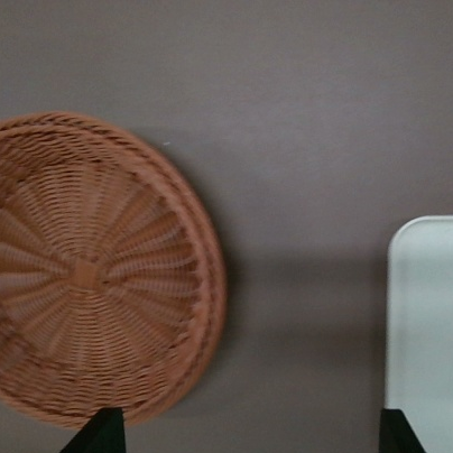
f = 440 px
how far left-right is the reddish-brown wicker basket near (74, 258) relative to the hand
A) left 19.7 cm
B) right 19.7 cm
A
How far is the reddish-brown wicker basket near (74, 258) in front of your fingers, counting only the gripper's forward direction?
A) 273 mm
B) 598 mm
A
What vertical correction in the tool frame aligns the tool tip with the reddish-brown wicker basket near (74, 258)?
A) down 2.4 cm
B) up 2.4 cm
B
